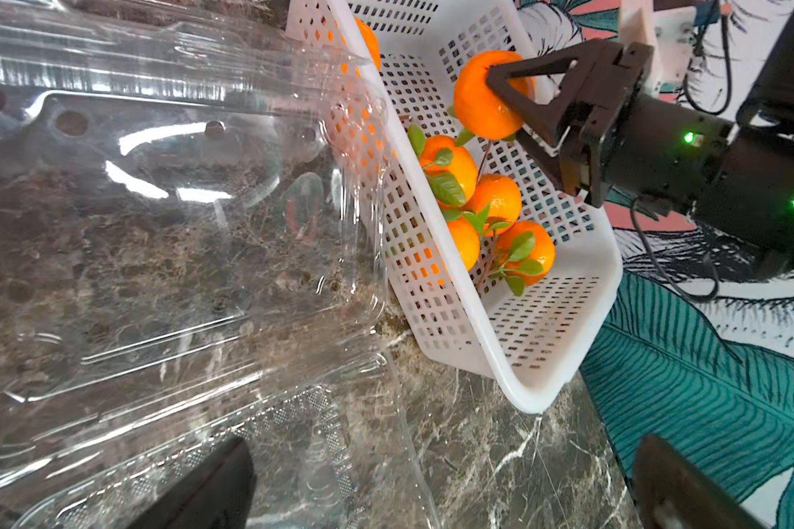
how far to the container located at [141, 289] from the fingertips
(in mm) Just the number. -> 196
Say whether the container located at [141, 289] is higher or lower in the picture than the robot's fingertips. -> higher
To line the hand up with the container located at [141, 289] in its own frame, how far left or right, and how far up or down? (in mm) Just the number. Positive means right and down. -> [-159, 31]
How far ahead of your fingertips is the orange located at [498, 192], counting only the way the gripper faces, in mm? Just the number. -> 275
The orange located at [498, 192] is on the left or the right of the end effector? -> right
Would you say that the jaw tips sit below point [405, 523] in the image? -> no
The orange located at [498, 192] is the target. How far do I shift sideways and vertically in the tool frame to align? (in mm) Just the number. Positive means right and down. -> [54, 42]
